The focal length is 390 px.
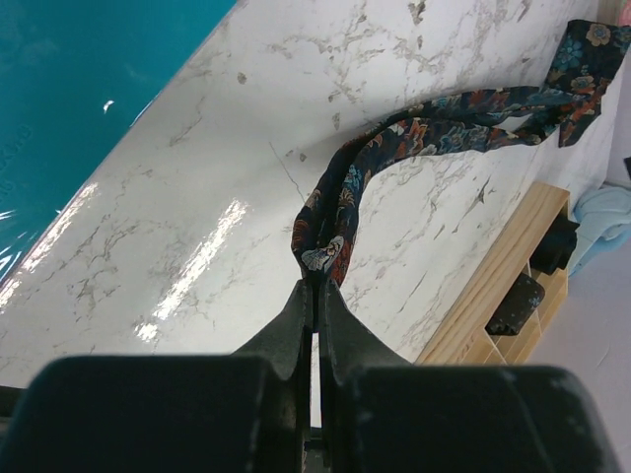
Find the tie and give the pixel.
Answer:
[394, 138]

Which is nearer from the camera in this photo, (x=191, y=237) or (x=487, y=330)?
(x=191, y=237)

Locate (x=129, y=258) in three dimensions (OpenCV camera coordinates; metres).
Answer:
(-0.097, 0.010, 0.196)

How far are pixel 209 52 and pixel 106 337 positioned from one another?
0.156m

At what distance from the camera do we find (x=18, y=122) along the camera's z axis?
111 mm

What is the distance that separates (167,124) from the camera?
0.181 meters

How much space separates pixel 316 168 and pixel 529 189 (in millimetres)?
423

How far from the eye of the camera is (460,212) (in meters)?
0.430

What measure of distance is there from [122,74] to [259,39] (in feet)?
0.302

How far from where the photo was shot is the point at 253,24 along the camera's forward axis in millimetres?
189

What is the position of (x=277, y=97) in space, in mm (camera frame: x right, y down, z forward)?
(-24, -79, 215)

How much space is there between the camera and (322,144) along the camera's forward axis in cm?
25.1

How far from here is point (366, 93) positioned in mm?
259

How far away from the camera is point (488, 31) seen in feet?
1.064

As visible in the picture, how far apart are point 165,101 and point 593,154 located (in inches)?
31.43

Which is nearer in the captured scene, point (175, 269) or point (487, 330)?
point (175, 269)

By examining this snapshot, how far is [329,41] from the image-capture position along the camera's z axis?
0.730 ft

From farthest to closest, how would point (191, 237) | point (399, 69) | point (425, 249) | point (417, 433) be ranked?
1. point (425, 249)
2. point (399, 69)
3. point (191, 237)
4. point (417, 433)
